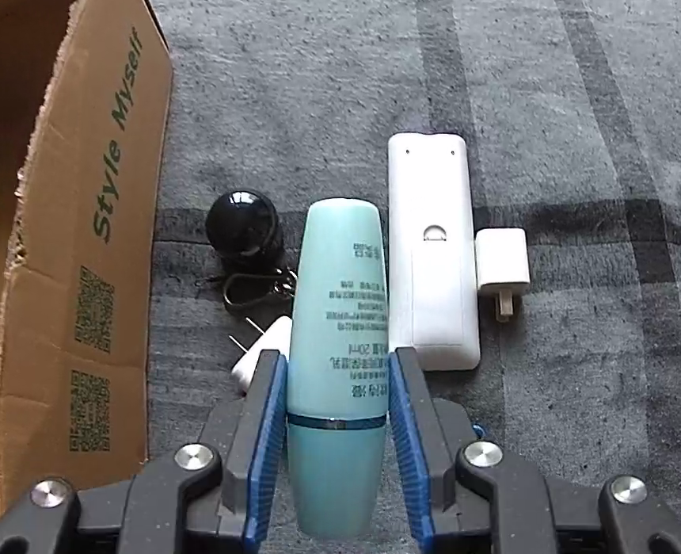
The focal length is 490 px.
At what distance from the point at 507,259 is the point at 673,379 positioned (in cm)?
12.8

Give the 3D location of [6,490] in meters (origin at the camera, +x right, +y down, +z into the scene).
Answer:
(-0.107, 0.072, 0.120)

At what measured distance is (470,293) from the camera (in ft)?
0.803

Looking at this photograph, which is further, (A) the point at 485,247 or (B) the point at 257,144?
(B) the point at 257,144

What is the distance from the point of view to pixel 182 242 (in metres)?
0.271

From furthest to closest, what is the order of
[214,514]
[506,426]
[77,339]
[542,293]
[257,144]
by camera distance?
[257,144]
[542,293]
[506,426]
[77,339]
[214,514]

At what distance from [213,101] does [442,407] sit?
262mm

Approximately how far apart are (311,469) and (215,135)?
0.766 feet

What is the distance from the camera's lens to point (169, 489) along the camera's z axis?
74mm

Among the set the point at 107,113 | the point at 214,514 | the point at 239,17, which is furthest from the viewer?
the point at 239,17

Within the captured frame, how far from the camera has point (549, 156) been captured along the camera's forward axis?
278mm

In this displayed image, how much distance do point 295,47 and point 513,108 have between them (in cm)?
15.4

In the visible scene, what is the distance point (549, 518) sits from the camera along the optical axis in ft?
0.218

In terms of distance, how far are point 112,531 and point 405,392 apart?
68mm

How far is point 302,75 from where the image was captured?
0.990 ft

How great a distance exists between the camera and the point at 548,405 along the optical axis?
234 mm

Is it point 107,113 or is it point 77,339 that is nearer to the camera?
point 77,339

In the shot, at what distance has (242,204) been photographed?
240 mm

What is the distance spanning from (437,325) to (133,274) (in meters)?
0.157

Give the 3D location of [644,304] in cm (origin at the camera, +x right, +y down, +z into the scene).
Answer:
(17.6, 1.9, 24.5)

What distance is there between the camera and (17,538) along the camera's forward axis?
5.7 centimetres

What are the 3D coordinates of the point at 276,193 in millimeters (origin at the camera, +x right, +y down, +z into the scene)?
(-37, -48, 281)
